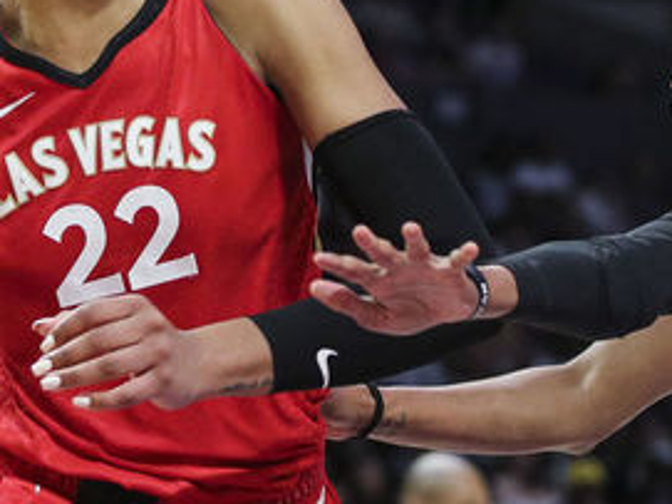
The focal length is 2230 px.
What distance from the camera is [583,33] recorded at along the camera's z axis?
74.3 ft

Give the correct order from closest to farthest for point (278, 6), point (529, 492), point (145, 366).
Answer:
point (145, 366) → point (278, 6) → point (529, 492)

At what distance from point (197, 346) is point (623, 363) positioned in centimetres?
139

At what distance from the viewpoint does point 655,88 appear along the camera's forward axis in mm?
21340

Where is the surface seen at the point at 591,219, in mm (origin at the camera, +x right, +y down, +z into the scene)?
(2093, -264, 18451)

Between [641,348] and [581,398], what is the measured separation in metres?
0.14

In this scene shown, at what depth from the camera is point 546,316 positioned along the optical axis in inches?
124

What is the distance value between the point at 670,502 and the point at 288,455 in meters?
12.3

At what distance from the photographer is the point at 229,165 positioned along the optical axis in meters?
3.53

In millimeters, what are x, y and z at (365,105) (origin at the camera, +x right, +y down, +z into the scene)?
(46, -228, 3483)

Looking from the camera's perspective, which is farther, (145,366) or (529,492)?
(529,492)

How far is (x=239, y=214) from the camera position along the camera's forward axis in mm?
3546

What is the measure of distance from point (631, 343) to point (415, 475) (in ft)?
8.08

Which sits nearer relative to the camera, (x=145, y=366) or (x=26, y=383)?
(x=145, y=366)

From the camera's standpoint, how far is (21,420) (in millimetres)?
3644

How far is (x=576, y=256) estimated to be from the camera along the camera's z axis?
3194 millimetres

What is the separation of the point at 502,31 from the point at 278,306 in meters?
18.6

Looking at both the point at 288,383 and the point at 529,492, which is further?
the point at 529,492

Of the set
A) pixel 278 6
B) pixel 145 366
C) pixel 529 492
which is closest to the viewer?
pixel 145 366

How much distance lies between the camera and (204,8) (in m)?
3.66

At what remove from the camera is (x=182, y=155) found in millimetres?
3511

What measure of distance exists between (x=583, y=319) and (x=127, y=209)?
0.78 m

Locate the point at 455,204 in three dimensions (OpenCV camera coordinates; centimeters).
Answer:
(18, -7, 343)
